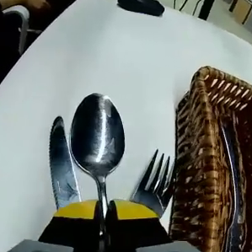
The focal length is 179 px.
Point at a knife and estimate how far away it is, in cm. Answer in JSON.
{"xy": [62, 168], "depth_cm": 13.6}
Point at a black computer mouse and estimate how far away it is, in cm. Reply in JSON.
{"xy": [140, 3], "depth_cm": 30.1}
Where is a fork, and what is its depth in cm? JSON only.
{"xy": [156, 183], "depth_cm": 13.2}
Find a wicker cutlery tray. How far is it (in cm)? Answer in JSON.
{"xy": [202, 177], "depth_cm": 9.6}
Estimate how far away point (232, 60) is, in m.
0.270
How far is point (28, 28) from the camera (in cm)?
57.8
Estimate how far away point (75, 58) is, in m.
0.212
